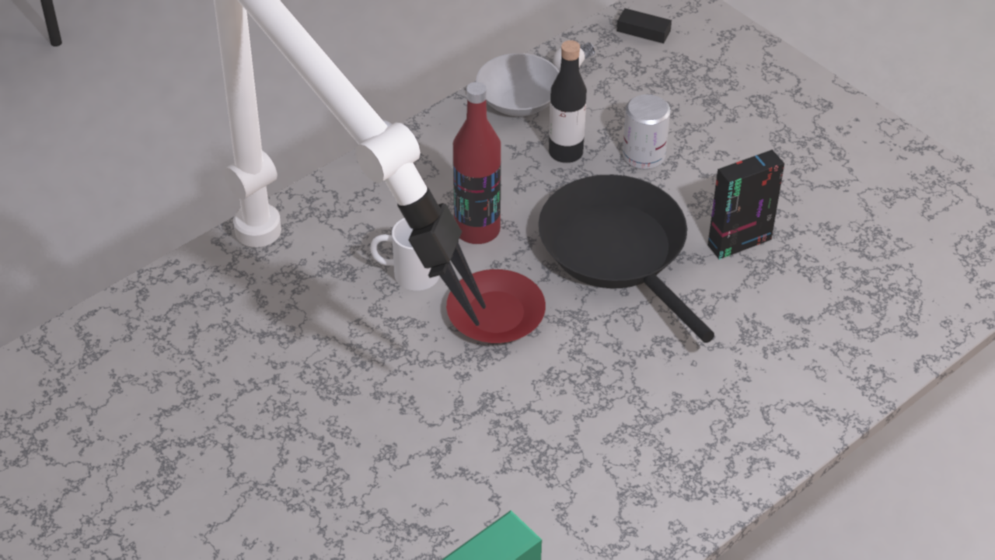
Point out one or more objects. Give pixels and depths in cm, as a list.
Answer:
- bowl (518,83): 308.1 cm
- pan (618,236): 282.6 cm

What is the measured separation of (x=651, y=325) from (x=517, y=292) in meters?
0.219

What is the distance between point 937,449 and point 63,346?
1.709m

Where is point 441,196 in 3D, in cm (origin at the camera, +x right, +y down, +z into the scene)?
(-9.3, -14.0, 289.4)

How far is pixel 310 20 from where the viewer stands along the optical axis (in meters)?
4.284

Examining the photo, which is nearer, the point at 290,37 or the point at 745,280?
the point at 290,37

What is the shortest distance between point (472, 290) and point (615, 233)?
497 mm

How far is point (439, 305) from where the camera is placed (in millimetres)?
2728

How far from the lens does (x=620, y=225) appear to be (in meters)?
2.844

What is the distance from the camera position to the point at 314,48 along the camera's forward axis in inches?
91.64

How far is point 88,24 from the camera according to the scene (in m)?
4.270

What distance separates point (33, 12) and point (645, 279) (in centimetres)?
220.9

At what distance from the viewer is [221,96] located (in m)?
4.090

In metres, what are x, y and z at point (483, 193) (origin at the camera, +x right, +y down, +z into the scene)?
(-0.021, -0.137, 2.736)

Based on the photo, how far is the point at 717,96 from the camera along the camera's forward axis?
120.76 inches

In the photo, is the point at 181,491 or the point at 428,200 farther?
the point at 181,491

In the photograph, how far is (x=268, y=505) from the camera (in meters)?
2.466

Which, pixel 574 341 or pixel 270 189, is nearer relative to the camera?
pixel 574 341
